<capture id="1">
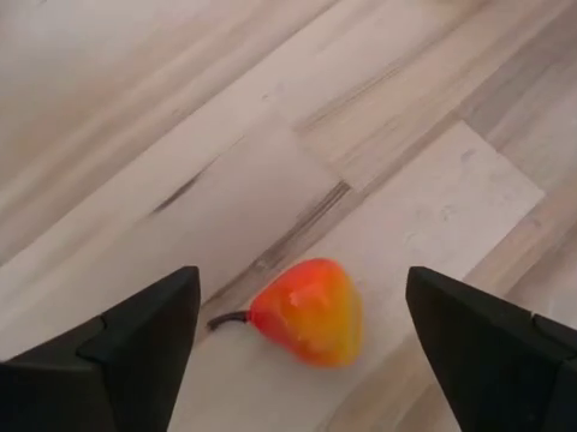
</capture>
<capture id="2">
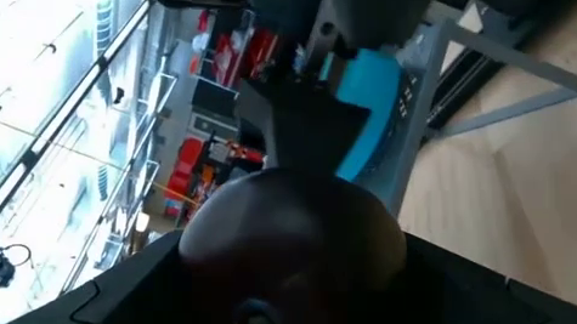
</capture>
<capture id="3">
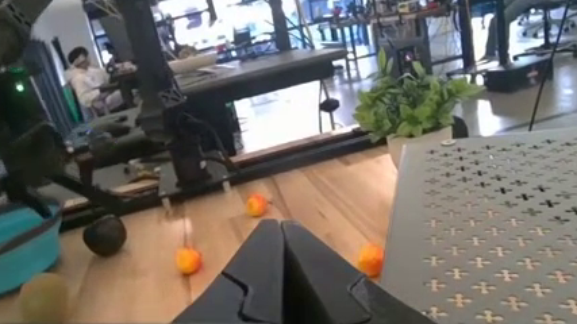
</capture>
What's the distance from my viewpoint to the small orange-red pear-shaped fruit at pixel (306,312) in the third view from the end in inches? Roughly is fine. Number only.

4

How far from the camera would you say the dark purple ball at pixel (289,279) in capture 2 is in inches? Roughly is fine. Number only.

3

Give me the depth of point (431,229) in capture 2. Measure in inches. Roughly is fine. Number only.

20

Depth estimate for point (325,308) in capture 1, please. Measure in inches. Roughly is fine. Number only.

4

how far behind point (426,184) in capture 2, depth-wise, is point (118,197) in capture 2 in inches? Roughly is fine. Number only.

162

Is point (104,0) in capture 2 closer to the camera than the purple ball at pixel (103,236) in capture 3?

no

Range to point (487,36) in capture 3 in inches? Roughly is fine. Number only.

188

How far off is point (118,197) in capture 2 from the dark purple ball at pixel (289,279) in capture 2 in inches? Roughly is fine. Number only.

201

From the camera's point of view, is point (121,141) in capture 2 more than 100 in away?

yes

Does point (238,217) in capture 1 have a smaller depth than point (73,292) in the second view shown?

no

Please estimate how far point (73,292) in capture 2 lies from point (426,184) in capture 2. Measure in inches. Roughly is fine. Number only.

22

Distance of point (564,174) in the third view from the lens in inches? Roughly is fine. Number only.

10

